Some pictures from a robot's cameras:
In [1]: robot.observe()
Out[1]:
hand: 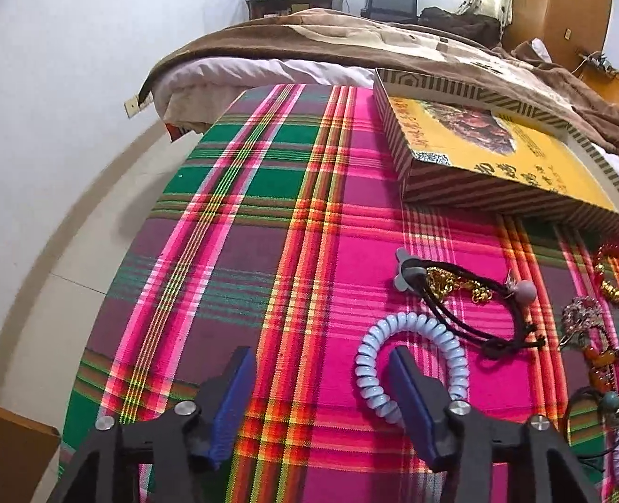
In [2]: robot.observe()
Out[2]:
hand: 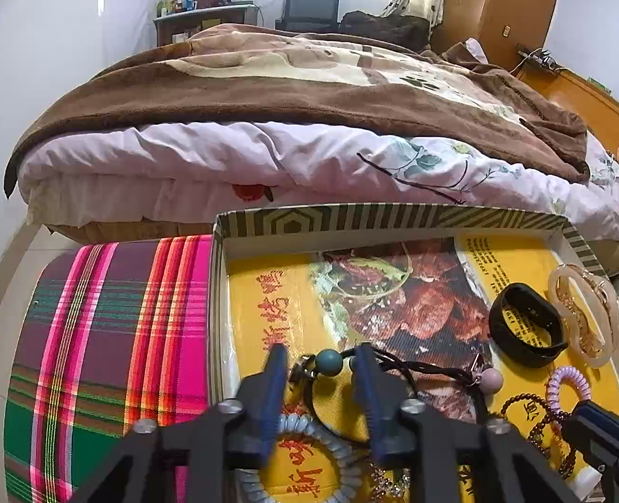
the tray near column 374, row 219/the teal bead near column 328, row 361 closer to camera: teal bead
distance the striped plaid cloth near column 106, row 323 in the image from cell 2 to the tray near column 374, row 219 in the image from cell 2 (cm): 18.4
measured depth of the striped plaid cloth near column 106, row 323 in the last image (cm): 14.3
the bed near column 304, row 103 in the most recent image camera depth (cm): 46.9
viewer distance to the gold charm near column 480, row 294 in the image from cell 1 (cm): 13.8
